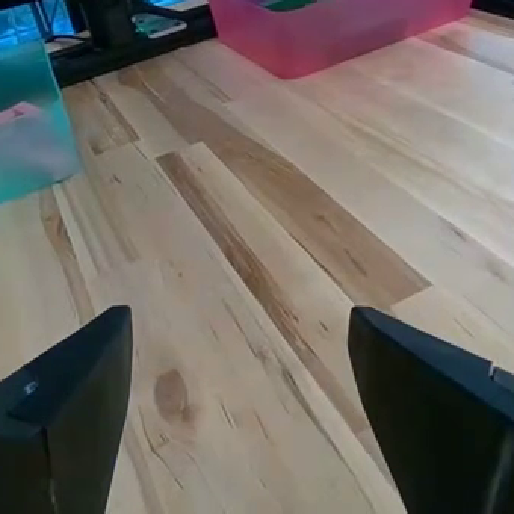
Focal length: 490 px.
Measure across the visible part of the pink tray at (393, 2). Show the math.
True size ≈ 23.9 cm
Edge pixels: (216, 24), (439, 24)
Size in the image = 439 − 216 = 223 px
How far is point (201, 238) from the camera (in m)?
0.33
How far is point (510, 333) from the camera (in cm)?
23.9
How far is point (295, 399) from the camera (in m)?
0.23
